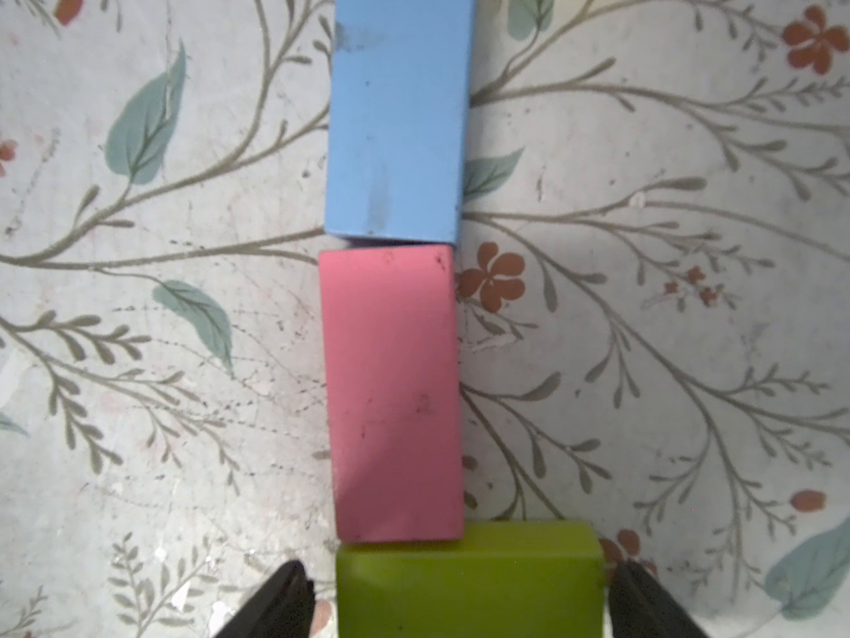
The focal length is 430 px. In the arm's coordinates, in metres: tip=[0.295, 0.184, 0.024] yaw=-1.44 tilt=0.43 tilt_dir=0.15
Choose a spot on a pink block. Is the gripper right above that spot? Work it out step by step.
Pink block: pixel (393, 394)
Spot straight below the gripper: (468, 581)
Gap right in the picture ≈ -0.017 m
Gap up in the picture ≈ 0.040 m
Picture right, in the arm's axes = (cos(yaw), sin(yaw)) = (cos(-1.44), sin(-1.44)) = (0.130, -0.991)
Picture up, in the arm's axes = (-sin(yaw), cos(yaw)) = (0.991, 0.130)
Move = gap right × picture right + gap up × picture up = -0.017 × (0.130, -0.991) + 0.040 × (0.991, 0.130) = (0.037, 0.022) m
New position = tip + move = (0.295, 0.184) + (0.037, 0.022) = (0.332, 0.206) m
Length of the move = √(0.037² + 0.022²) = 0.043 m
Lined up (within 0.02 m)? 0.043 ≥ 0.02, so no
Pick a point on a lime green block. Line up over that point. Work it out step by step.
Lime green block: pixel (469, 603)
Spot straight below the gripper: (468, 581)
Gap right in the picture ≈ 0.000 m
Gap up in the picture ≈ -0.005 m
Picture right, in the arm's axes = (cos(yaw), sin(yaw)) = (cos(-1.44), sin(-1.44)) = (0.130, -0.991)
Picture up, in the arm's axes = (-sin(yaw), cos(yaw)) = (0.991, 0.130)
Move = gap right × picture right + gap up × picture up = 0.000 × (0.130, -0.991) + (-0.005) × (0.991, 0.130) = (-0.005, -0.001) m
New position = tip + move = (0.295, 0.184) + (-0.005, -0.001) = (0.290, 0.183) m
Length of the move = √((-0.005)² + (-0.001)²) = 0.005 m
Already lined up (within 0.02 m)? 0.005 < 0.02, so yes
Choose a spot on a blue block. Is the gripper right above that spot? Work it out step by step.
Blue block: pixel (397, 103)
Spot straight below the gripper: (468, 581)
Gap right in the picture ≈ -0.015 m
Gap up in the picture ≈ 0.096 m
Picture right, in the arm's axes = (cos(yaw), sin(yaw)) = (cos(-1.44), sin(-1.44)) = (0.130, -0.991)
Picture up, in the arm's axes = (-sin(yaw), cos(yaw)) = (0.991, 0.130)
Move = gap right × picture right + gap up × picture up = -0.015 × (0.130, -0.991) + 0.096 × (0.991, 0.130) = (0.093, 0.027) m
New position = tip + move = (0.295, 0.184) + (0.093, 0.027) = (0.388, 0.211) m
Length of the move = √(0.093² + 0.027²) = 0.097 m
Lined up (within 0.02 m)? 0.097 ≥ 0.02, so no
